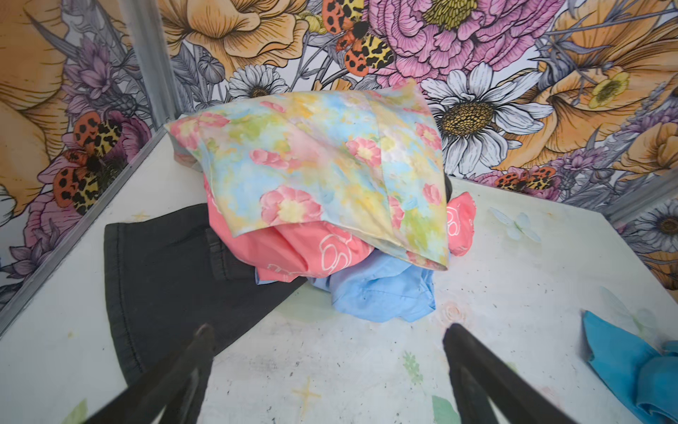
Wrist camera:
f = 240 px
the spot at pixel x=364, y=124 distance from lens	32.2 cm.
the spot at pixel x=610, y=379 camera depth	35.7 cm.
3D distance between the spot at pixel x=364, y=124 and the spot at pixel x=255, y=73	29.3 cm.
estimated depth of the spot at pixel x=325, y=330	31.1 cm.
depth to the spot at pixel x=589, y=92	47.2 cm.
